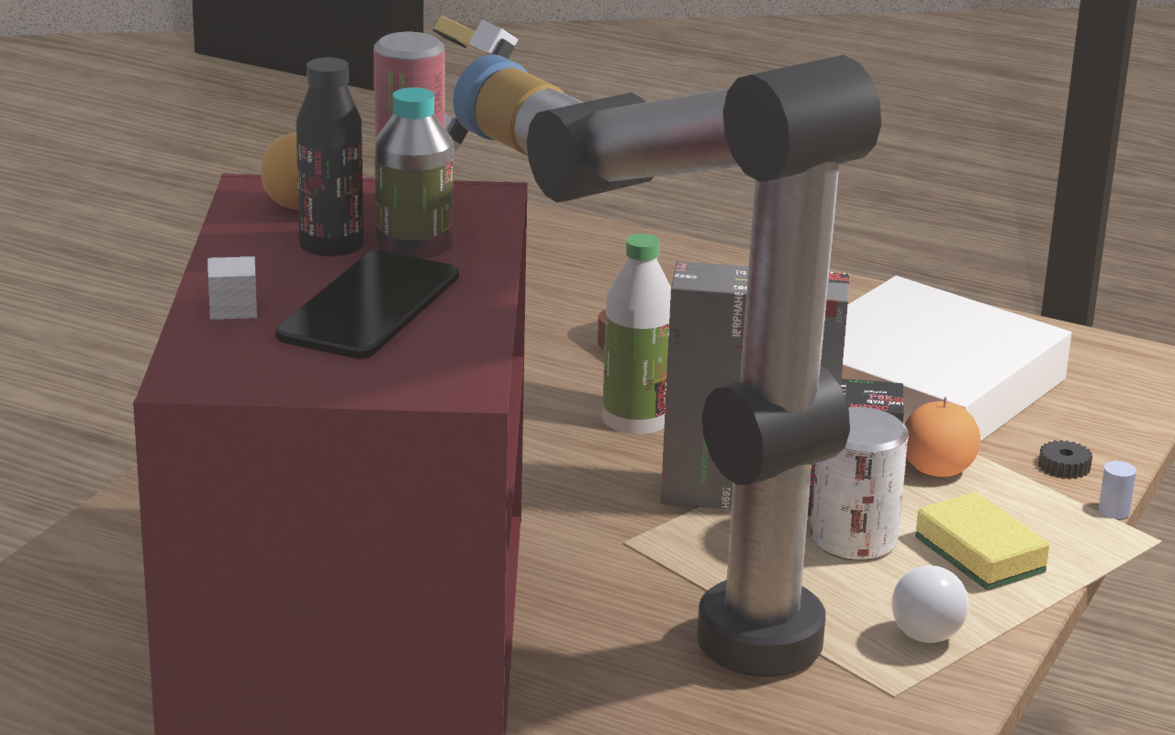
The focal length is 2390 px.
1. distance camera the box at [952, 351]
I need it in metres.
Approximately 2.24 m.
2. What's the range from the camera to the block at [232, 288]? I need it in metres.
Approximately 1.66 m.
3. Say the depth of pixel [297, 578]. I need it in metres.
Approximately 1.61 m.
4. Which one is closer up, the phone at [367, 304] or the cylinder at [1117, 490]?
The phone.
